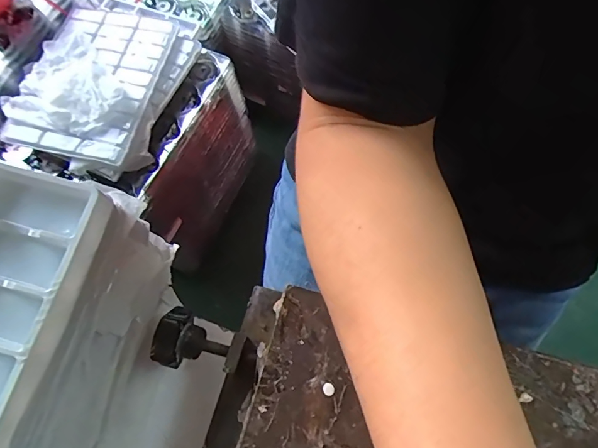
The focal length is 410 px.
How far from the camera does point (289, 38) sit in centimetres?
24.8

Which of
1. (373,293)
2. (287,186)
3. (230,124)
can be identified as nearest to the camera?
(373,293)

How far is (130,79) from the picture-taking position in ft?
2.385

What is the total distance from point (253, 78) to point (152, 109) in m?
0.350

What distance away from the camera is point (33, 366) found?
0.209 meters

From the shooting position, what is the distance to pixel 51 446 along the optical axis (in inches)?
9.49

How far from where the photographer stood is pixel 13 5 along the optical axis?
0.769 metres

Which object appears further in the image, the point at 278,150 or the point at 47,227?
the point at 278,150

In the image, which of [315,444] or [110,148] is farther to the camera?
[110,148]

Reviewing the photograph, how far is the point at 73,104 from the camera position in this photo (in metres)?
0.680

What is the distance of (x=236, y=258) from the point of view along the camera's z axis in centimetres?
104.3

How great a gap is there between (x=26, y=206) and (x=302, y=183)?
165 mm

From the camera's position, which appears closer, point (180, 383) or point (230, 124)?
point (180, 383)

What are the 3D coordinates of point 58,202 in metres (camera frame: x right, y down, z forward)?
(-0.144, -0.013, 0.245)

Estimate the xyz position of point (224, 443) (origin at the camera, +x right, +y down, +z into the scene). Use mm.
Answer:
(-48, 141, 262)

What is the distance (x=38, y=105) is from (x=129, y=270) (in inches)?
22.75

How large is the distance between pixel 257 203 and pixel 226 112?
297 millimetres

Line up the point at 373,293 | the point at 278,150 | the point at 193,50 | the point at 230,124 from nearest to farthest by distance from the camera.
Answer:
the point at 373,293 < the point at 193,50 < the point at 230,124 < the point at 278,150

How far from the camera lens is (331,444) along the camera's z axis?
219 millimetres

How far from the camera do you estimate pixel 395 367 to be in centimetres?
14.9

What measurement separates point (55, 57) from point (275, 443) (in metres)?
0.780

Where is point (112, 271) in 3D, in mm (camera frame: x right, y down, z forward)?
(-117, 30, 257)

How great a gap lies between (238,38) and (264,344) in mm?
823
